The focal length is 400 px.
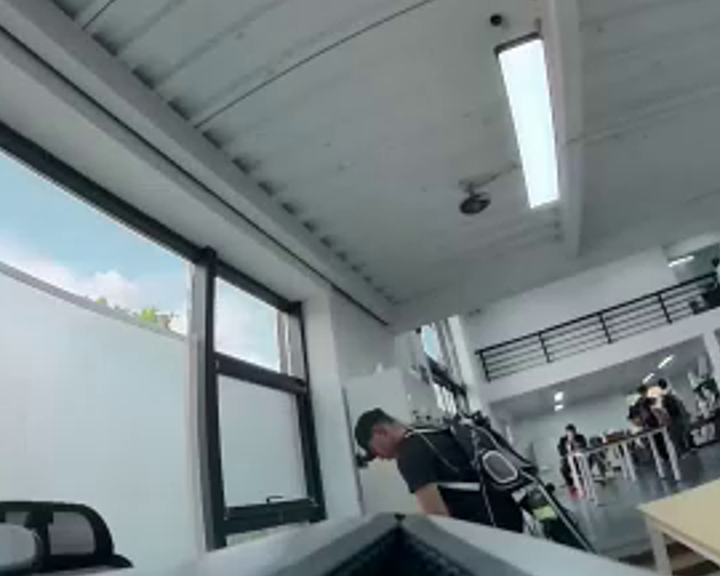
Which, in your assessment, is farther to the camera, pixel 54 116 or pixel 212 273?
pixel 212 273

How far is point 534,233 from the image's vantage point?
10.290 feet

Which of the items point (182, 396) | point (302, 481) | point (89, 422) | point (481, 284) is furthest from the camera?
point (481, 284)

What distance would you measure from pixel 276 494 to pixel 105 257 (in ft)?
5.014

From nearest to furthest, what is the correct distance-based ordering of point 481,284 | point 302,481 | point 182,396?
1. point 182,396
2. point 302,481
3. point 481,284

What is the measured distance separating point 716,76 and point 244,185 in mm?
2871

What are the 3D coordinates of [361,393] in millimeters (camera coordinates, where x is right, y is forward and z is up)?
(3, 2485, -669)

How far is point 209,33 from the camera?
1.496m

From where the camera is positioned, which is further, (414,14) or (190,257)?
(190,257)

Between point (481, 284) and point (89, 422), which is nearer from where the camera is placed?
point (89, 422)

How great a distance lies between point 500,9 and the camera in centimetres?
150.8

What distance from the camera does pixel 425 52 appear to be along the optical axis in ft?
5.559

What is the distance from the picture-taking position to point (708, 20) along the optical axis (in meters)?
1.420

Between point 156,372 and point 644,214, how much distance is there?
3766 mm

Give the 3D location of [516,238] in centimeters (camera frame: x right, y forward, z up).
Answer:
(130.0, 318.8, 42.8)

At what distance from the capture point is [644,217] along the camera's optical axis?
3.005 meters

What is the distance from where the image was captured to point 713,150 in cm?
229.2

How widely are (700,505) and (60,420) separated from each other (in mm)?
2280

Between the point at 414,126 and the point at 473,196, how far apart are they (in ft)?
1.616

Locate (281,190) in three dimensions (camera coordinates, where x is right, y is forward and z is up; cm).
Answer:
(-47.4, 238.0, 58.4)

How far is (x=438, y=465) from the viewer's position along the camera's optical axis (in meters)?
1.430

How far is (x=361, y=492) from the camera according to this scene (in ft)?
7.351

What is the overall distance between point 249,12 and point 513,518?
7.452ft
